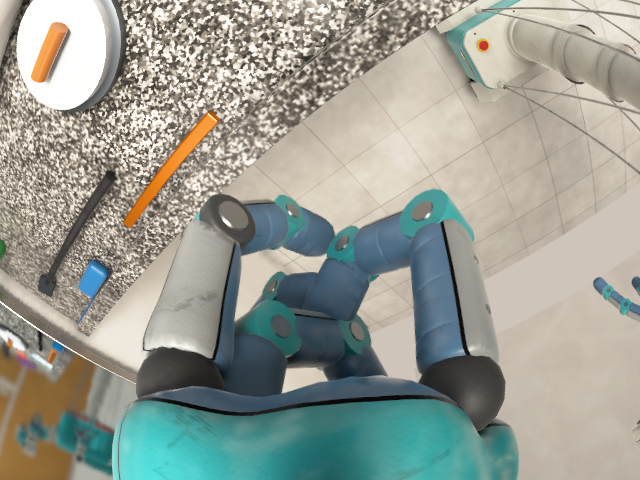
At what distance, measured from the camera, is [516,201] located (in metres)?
1.48

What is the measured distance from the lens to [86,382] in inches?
26.32

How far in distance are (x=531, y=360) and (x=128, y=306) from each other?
2.86 m

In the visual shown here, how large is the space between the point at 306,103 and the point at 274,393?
0.34m

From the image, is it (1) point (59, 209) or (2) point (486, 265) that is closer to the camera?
(1) point (59, 209)

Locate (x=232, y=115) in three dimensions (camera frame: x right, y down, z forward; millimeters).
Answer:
(-111, -157, 361)

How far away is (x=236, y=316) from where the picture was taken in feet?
4.41

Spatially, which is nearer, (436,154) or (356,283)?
(356,283)

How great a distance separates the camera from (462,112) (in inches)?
46.00

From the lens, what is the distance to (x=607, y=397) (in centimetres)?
142.8

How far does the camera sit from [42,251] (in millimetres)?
533

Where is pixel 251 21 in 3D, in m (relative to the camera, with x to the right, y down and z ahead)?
(-0.076, -0.243, 0.281)

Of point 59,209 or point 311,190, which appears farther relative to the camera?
point 311,190

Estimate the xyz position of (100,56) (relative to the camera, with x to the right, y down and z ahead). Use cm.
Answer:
(-26.2, -21.9, 26.0)

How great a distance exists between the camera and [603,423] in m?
1.34

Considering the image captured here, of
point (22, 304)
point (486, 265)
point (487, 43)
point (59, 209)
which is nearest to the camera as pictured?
point (59, 209)

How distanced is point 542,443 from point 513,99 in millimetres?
2427

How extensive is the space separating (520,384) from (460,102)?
2.30 m

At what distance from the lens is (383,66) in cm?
105.7

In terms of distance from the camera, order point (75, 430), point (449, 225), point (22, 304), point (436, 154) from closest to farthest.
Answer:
point (449, 225), point (75, 430), point (22, 304), point (436, 154)

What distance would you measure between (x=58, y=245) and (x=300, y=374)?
125.5cm

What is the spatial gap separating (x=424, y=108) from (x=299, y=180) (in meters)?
0.65

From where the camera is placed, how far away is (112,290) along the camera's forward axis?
0.58 meters
